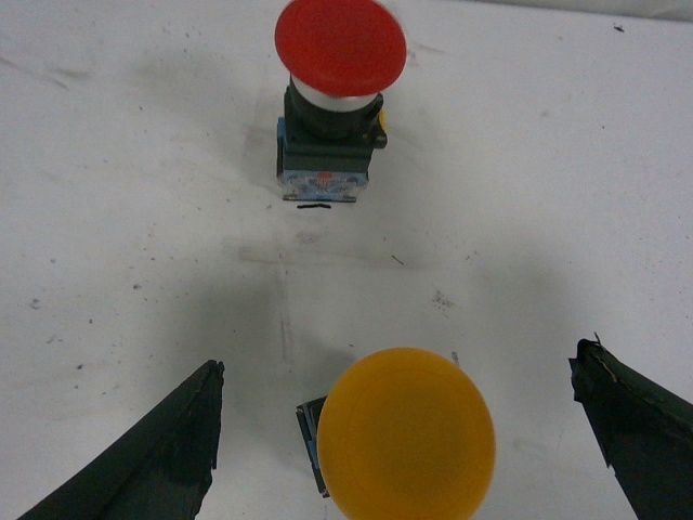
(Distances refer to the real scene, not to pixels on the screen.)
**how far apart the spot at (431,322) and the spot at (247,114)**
About 12.2 cm, straight-line.

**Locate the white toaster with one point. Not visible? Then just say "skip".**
skip

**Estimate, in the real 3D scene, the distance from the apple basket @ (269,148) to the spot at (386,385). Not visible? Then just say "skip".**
skip

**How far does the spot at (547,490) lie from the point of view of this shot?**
Estimated at 16.2 cm.

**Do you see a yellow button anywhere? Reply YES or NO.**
YES

